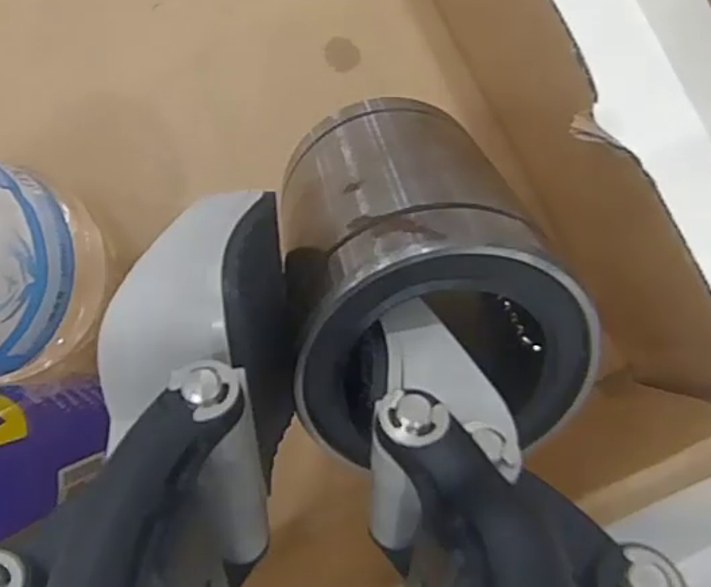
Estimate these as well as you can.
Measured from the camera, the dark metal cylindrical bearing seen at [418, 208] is 11.9 cm away.
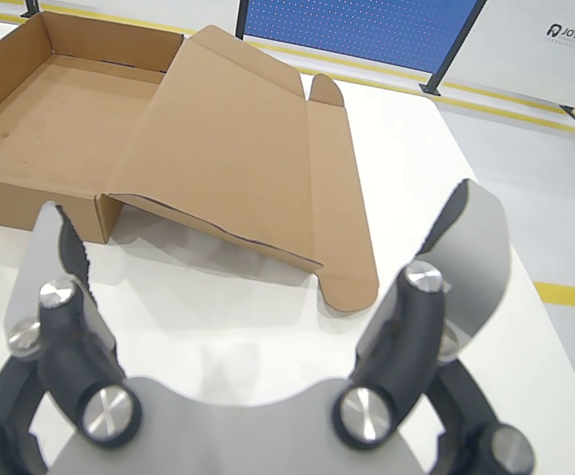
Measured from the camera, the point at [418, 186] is 45.7 cm away.
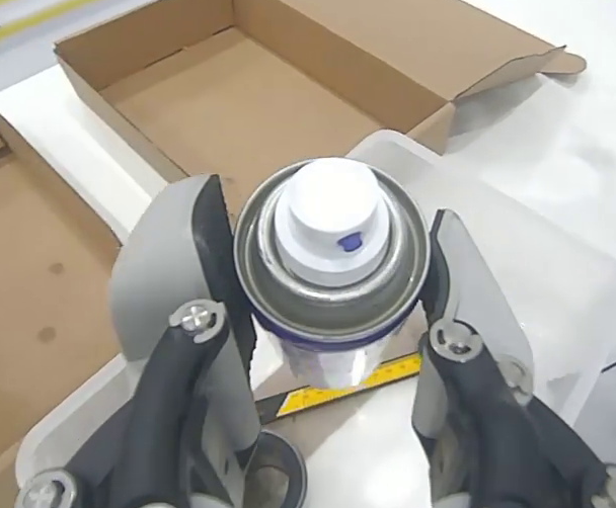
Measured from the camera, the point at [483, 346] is 9.2 cm away.
